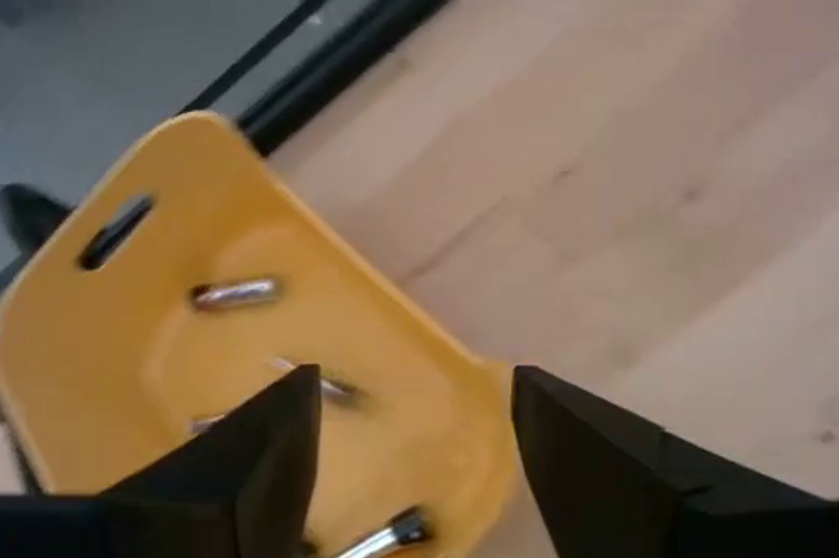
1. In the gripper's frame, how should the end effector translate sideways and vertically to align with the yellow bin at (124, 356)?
13.4 cm left, 6.0 cm down
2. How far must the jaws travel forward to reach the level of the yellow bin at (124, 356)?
14.1 cm
